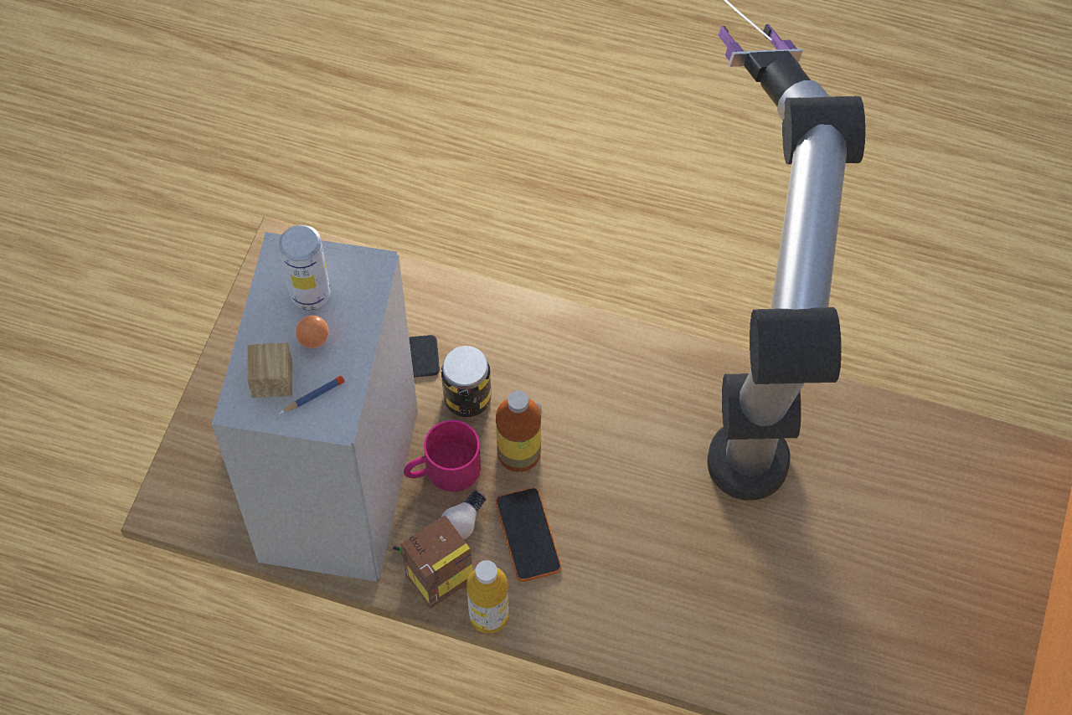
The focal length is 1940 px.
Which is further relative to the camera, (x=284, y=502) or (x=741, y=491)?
(x=741, y=491)

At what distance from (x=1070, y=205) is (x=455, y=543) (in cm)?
191.5

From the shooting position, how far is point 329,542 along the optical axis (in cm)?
275.0

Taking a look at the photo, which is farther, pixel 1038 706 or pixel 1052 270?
pixel 1052 270

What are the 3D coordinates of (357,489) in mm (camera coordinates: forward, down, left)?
(2565, 175, 237)

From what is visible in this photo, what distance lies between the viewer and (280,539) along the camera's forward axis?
2.775 m

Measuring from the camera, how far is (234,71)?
4.251 metres

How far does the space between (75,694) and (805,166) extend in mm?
1790

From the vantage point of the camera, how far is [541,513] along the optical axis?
290.0cm

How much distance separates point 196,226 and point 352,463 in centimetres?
169.2

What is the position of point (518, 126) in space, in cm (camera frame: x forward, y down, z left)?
(418.3, -50.0, 3.7)

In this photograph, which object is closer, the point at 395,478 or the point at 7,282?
the point at 395,478

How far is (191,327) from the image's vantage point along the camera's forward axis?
3.949 m

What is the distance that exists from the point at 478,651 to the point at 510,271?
0.828 metres

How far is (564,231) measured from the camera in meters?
4.057

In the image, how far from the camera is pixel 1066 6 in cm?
433.4

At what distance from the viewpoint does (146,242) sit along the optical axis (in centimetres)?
404.5
